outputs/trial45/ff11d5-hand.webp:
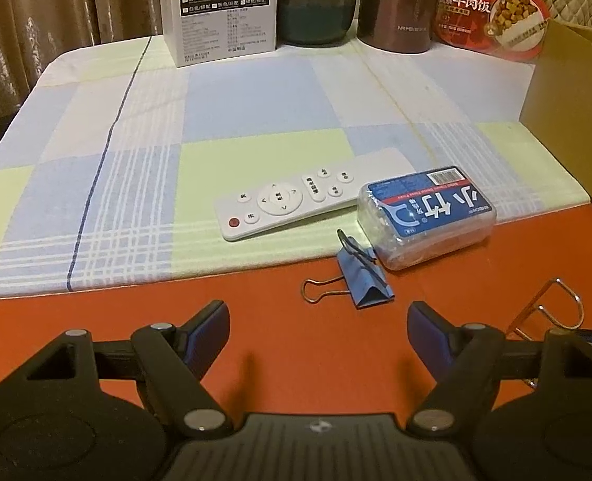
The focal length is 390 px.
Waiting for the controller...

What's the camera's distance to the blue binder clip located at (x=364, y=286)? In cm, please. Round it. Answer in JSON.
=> {"estimate_cm": 22}
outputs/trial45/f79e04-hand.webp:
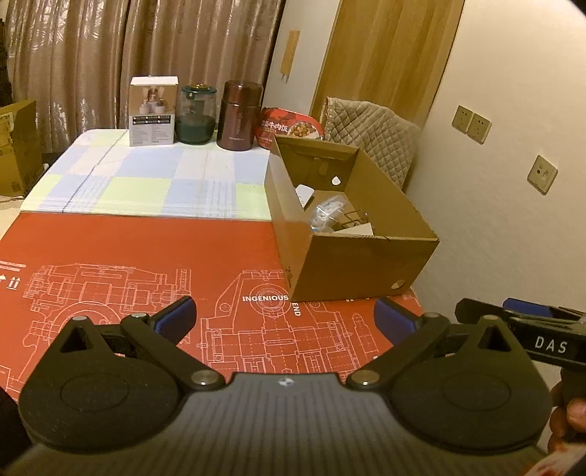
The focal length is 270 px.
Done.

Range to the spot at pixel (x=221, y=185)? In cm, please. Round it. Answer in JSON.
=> {"estimate_cm": 60}
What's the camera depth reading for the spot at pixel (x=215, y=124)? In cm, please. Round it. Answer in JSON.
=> {"estimate_cm": 76}
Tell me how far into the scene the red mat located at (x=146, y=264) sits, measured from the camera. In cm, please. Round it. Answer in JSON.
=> {"estimate_cm": 39}
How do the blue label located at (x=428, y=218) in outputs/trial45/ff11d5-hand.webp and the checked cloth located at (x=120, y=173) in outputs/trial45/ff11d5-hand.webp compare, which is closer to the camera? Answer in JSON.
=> {"estimate": "blue label"}
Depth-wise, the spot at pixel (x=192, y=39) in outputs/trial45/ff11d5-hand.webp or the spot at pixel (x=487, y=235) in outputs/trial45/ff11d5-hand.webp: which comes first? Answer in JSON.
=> {"estimate": "spot at pixel (x=487, y=235) in outputs/trial45/ff11d5-hand.webp"}
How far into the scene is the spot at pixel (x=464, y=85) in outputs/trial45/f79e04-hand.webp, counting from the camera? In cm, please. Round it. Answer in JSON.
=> {"estimate_cm": 74}
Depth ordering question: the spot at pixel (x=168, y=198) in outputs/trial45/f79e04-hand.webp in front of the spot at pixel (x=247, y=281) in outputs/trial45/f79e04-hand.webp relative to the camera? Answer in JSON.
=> {"estimate": false}
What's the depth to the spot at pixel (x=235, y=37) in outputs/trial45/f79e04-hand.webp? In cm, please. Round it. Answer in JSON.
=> {"estimate_cm": 123}
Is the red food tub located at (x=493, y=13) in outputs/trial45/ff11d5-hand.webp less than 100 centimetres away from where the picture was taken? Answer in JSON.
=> {"estimate": true}
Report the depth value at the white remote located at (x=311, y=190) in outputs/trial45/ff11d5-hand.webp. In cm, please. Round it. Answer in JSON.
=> {"estimate_cm": 27}
